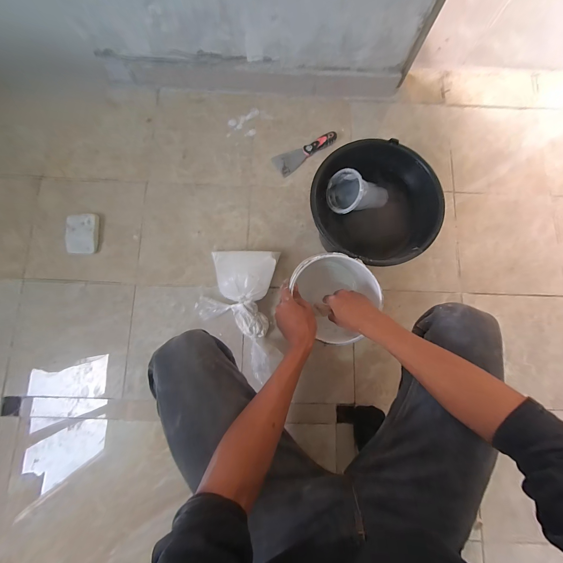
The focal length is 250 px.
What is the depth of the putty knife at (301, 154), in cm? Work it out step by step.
Opposite edges: (273, 165), (337, 136)
Real size across the line of sight: about 20.4 cm
Apparent size = sqrt((337 - 273)^2 + (165 - 136)^2) = 70 px
Depth = focal length * real size / apparent size = 250 * 20.4 / 70 = 72.9 cm
